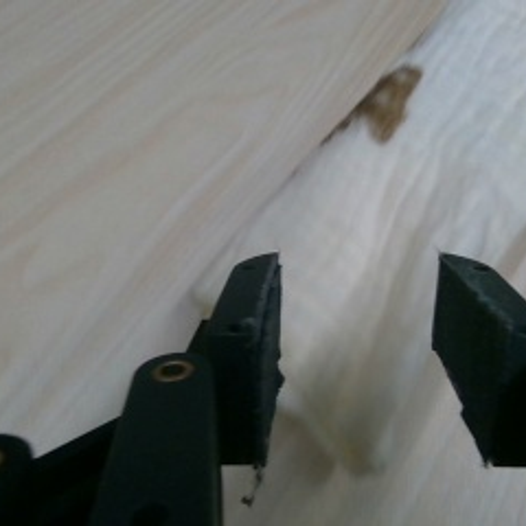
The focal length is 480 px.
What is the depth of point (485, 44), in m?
0.196
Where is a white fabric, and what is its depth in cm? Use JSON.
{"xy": [522, 60], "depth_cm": 19.6}
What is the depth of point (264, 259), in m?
0.104
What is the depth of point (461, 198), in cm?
17.6
